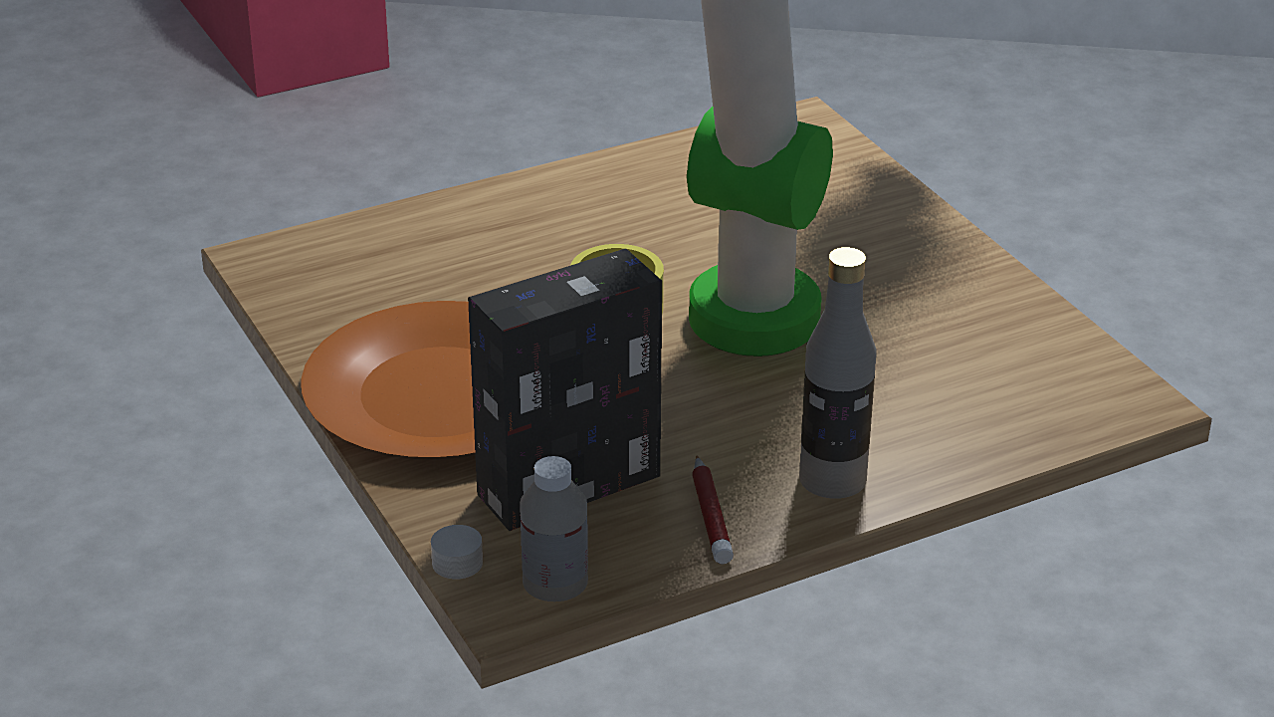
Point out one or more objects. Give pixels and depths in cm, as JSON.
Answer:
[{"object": "plate", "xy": [397, 380], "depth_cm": 213.1}]

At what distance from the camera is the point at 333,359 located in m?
2.139

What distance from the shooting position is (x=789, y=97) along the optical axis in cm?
203.9

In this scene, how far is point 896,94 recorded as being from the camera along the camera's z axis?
4.388m

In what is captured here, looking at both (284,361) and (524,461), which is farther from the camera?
(284,361)

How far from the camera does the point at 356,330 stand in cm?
217.5

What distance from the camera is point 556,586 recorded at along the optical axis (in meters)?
1.867

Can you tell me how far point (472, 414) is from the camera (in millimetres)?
2087

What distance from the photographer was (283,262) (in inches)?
90.97

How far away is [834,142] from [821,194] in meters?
0.391

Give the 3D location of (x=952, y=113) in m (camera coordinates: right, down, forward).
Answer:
(0.601, -0.468, 4.326)

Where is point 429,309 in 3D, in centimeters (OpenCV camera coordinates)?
(-20.2, -4.8, 220.5)

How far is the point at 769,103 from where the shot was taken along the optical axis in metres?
2.023

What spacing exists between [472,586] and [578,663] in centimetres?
117.4

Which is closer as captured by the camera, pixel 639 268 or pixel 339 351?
pixel 639 268

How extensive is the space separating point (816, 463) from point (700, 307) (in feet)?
0.871

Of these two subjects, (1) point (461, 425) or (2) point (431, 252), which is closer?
(1) point (461, 425)

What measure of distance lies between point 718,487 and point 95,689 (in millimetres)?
1311
